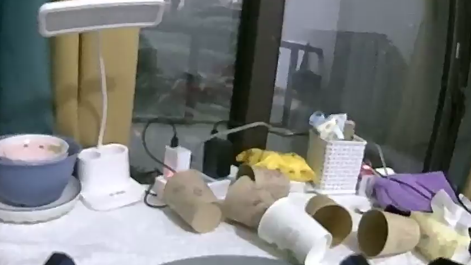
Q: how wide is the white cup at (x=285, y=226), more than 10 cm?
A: nope
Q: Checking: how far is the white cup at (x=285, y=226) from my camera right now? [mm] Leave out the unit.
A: 429
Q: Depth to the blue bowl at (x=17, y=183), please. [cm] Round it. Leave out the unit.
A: 43
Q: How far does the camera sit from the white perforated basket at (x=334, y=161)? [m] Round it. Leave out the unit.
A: 0.64
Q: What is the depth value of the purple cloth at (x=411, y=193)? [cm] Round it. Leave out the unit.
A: 61
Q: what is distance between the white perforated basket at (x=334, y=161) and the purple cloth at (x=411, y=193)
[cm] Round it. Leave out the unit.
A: 18
